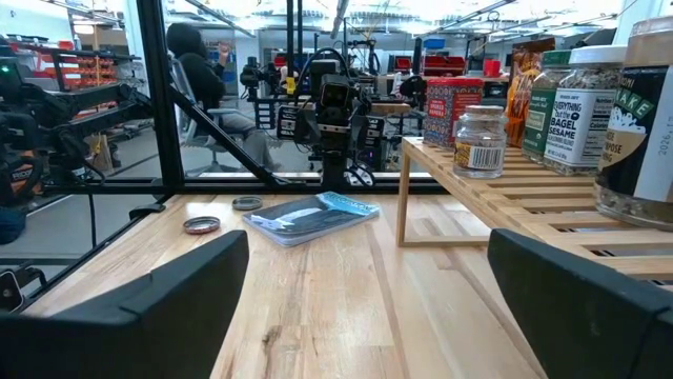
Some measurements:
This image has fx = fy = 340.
What is the fingertip distance to the tan-lidded jar at column 634, row 179? Answer in centimeters.
That's about 18.0 centimetres.
